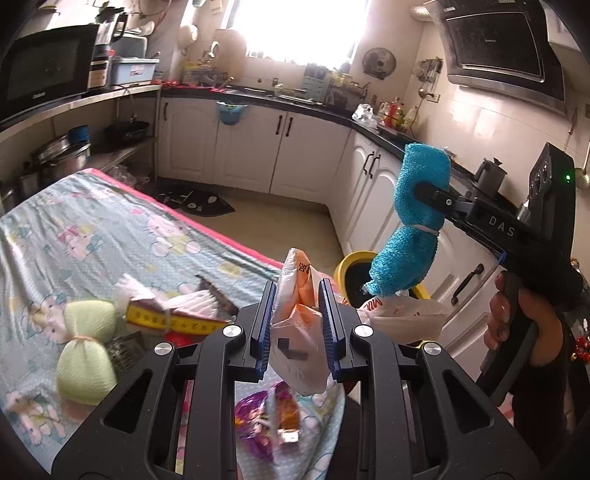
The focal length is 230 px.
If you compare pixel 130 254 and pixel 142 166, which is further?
pixel 142 166

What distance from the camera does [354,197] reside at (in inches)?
46.17

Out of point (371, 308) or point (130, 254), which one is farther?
point (130, 254)

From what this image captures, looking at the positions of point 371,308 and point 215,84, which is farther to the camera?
point 215,84

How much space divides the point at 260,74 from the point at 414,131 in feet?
4.270

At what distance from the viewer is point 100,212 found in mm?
331

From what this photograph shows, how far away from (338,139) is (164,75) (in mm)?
1372

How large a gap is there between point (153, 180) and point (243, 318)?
5.379 feet

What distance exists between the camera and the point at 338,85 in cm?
151.6

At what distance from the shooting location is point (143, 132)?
41.16 inches

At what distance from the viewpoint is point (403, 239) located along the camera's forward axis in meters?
0.181

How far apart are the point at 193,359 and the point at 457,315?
0.582 metres

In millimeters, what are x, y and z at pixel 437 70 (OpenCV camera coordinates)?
(1082, -1245, 1121)

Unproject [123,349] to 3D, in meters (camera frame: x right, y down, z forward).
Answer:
(-0.184, 0.123, 0.169)

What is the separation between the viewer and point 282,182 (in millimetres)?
1521

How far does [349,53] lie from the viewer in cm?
145.9

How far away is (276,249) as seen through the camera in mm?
1283

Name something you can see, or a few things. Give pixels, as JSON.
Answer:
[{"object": "table", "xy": [92, 229]}, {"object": "window", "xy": [298, 29]}]
